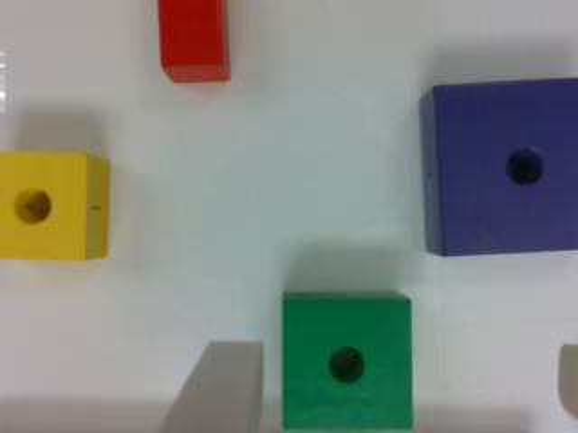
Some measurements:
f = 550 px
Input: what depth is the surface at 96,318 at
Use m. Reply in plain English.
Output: In camera coordinates, the surface at 96,318 has a depth of 0.275 m.
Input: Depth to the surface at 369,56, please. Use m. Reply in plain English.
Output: Along the camera's viewing axis, the surface at 369,56 is 0.276 m out.
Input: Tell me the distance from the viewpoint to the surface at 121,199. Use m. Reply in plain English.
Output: The estimated depth of the surface at 121,199 from the camera is 0.275 m.
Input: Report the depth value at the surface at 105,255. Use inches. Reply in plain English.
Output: The surface at 105,255 sits 10.8 in from the camera.
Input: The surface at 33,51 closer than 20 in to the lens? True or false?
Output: True
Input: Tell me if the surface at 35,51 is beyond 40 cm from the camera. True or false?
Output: False
